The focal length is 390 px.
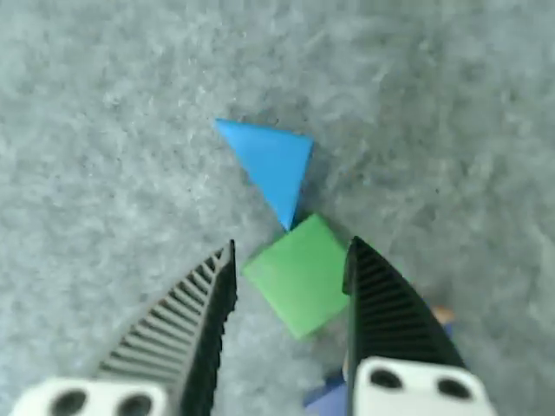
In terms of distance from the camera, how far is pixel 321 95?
135mm

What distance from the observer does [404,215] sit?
142mm

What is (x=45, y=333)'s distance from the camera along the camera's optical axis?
0.156 metres

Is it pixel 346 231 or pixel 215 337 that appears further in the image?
pixel 346 231

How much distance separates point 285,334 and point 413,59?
0.109 metres

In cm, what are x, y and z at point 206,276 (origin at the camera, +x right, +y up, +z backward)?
(-1.7, -2.0, -10.8)

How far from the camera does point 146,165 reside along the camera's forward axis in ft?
0.462

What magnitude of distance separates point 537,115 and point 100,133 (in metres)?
0.150

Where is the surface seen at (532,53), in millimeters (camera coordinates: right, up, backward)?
(87, 49, -129)

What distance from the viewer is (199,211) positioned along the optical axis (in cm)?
14.4

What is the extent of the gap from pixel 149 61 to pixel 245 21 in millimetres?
35

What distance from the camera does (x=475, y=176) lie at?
13.8 cm

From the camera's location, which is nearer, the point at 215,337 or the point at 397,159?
the point at 215,337

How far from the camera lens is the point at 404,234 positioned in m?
0.143

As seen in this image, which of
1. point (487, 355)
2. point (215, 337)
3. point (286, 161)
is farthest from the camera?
point (487, 355)

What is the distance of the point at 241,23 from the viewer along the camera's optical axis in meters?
0.132

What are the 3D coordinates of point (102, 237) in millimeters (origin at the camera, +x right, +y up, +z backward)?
(-62, -12, -147)

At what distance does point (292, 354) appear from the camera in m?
0.155

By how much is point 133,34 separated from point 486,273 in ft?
0.497

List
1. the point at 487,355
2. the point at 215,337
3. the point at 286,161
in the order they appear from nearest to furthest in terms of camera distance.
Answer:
the point at 215,337 < the point at 286,161 < the point at 487,355

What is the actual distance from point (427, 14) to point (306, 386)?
14.2 centimetres

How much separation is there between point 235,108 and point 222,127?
11 mm

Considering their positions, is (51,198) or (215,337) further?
(51,198)
